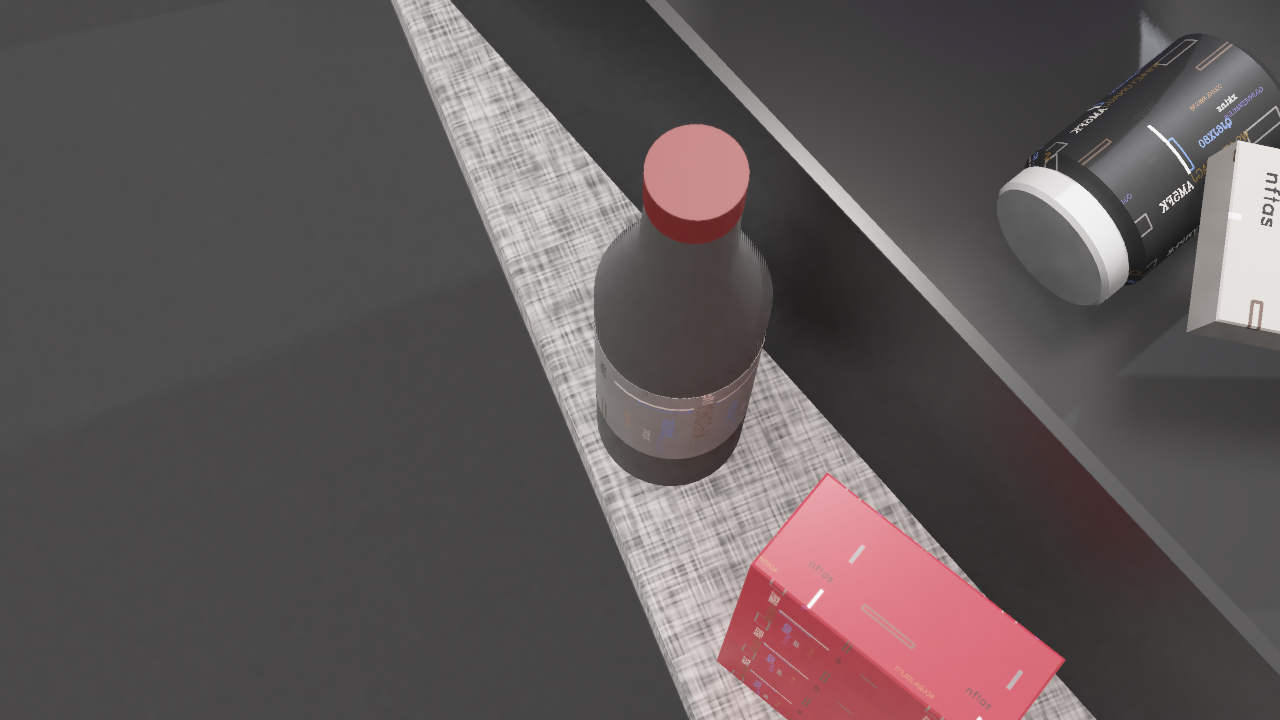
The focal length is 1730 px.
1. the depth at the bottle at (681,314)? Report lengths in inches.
approximately 21.4 in
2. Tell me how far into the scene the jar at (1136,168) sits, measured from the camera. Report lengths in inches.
approximately 26.4 in
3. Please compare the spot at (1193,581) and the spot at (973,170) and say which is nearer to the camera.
the spot at (1193,581)
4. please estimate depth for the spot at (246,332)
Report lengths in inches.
approximately 59.1 in
